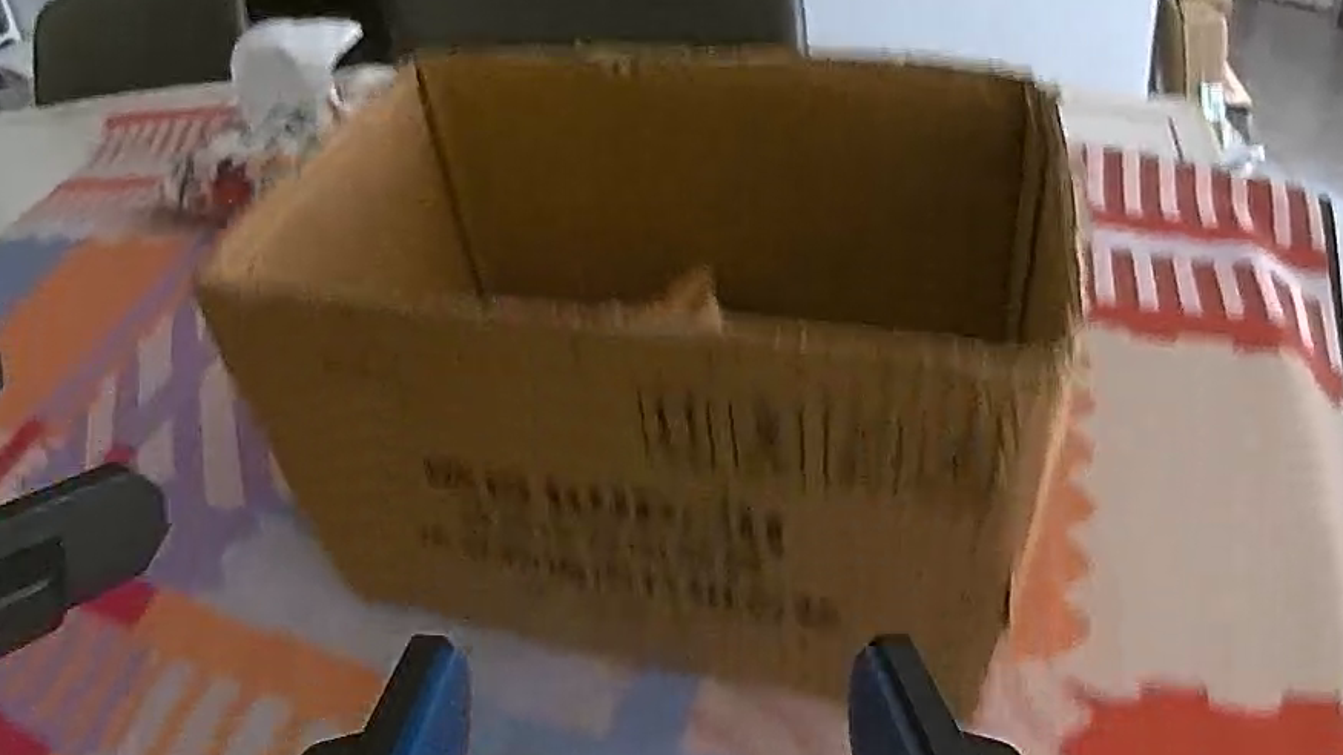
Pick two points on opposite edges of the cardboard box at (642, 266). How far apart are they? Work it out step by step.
Physical size ≈ 19.9 cm
Edge pixels: (608, 651), (662, 53)
Apparent size = √((662 - 608)² + (651 - 53)²) = 600 px
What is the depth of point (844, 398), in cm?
19.2
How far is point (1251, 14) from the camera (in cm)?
255.4
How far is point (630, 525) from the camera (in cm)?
24.6
